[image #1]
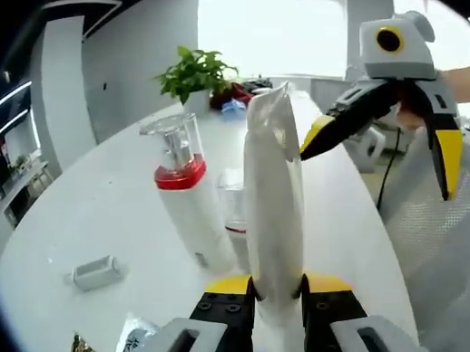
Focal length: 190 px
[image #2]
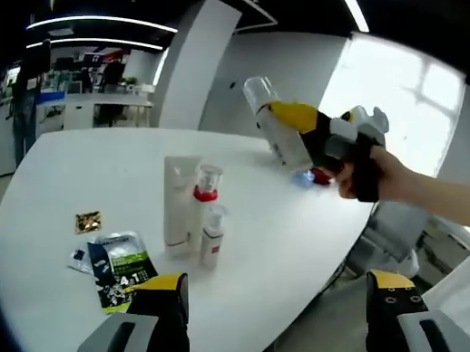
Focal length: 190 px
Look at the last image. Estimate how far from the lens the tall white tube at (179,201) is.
The camera is 28.0 cm from the tall white tube at (179,201).
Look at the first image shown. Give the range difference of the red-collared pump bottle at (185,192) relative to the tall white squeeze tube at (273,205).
The red-collared pump bottle at (185,192) is 6.5 cm farther back.
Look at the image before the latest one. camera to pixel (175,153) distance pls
Around 13.4 cm.
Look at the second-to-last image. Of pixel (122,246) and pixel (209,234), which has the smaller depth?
Pixel (209,234) is the nearer one.
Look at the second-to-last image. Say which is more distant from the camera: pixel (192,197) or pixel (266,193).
My answer is pixel (192,197).
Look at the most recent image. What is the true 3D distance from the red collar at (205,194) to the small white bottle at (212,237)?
It's about 6.8 cm.
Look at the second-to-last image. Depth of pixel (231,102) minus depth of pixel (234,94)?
Roughly -15.2 cm.
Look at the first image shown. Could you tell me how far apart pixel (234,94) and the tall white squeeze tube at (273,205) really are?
roughly 93.7 cm
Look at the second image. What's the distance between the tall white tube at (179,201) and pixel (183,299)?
I get 20.2 cm.
